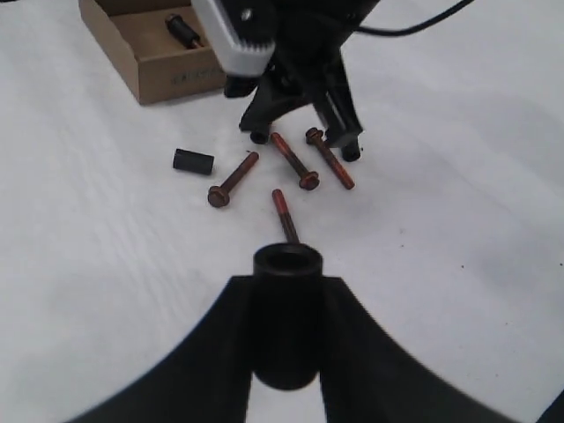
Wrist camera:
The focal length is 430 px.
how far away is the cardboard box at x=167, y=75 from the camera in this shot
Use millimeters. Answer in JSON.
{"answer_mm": 402}
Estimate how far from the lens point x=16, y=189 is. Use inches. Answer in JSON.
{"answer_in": 13.6}
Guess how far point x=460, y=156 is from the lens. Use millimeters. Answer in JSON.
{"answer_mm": 485}
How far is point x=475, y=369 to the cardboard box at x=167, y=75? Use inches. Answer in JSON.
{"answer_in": 14.0}
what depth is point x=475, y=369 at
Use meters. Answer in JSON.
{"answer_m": 0.332}
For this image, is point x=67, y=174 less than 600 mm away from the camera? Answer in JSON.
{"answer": true}
